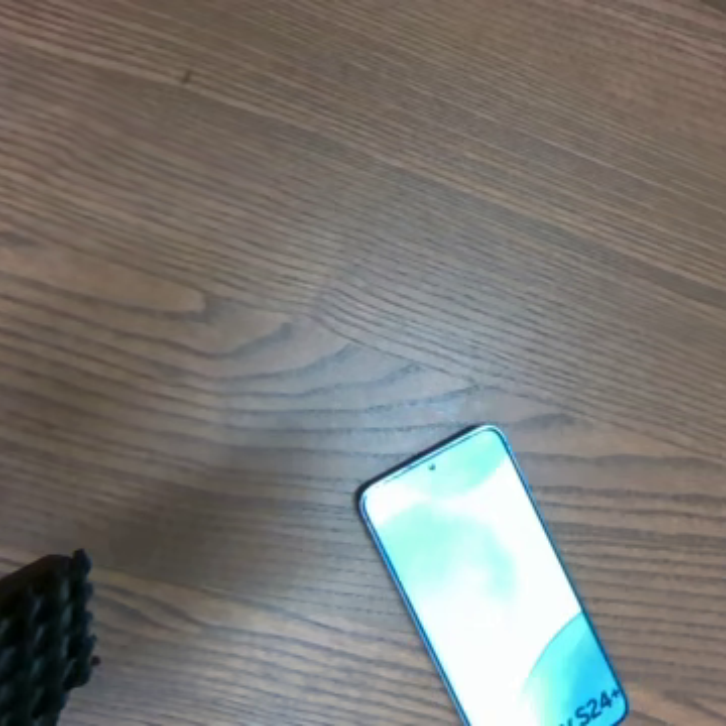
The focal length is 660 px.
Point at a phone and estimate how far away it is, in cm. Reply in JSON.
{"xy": [450, 515], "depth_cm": 29.8}
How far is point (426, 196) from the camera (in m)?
0.319
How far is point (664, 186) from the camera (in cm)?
35.4
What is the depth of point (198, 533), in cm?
27.9
